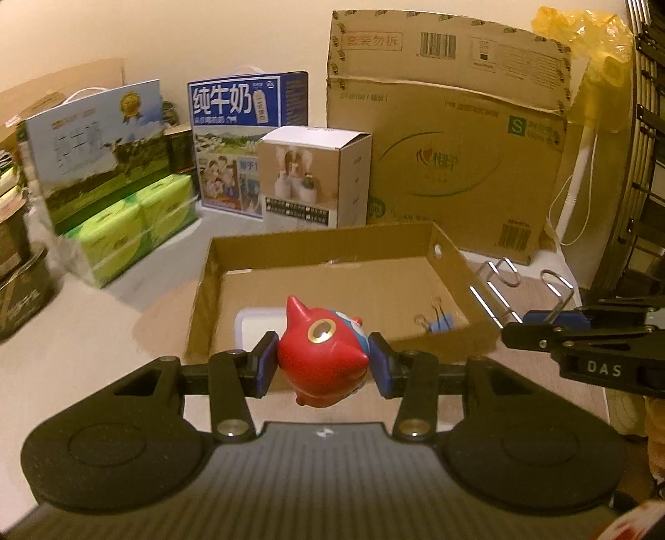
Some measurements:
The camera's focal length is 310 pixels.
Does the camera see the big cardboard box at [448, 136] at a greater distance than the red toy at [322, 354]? Yep.
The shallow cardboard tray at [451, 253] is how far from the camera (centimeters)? 41.4
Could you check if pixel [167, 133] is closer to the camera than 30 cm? Nope.
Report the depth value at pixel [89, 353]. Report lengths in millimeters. 304
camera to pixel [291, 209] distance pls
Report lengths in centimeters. 45.4
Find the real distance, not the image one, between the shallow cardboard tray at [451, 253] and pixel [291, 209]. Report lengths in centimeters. 24.0
